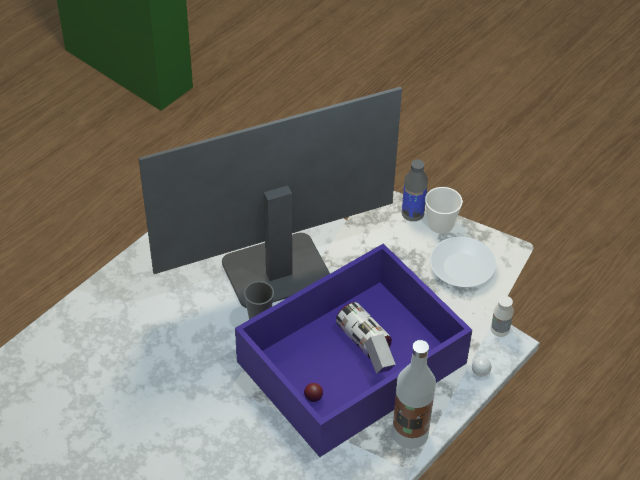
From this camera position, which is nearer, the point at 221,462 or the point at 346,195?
the point at 221,462

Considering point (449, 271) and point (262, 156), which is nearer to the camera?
point (262, 156)

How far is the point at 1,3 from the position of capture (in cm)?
509.3

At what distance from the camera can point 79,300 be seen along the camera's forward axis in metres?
2.92

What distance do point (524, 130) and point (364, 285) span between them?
1.91m

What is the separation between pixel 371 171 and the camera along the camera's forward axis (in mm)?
2856

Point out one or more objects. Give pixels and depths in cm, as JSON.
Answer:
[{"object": "bottle", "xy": [414, 192], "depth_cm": 301.7}, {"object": "cup", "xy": [442, 209], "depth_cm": 309.3}]

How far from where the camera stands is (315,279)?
295.8 centimetres

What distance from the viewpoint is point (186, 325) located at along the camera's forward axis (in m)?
2.88

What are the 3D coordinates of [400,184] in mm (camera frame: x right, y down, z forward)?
(277, -191, 4476)

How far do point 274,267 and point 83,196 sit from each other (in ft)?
5.46

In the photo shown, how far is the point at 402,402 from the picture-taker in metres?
2.57

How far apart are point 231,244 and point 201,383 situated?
12.25 inches

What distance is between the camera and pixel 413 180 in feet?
9.84

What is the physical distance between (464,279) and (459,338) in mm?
283

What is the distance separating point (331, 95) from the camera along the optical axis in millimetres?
4769

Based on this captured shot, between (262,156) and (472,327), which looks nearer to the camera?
(262,156)

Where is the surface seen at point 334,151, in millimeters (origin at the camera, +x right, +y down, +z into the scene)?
(31, -188, 2761)
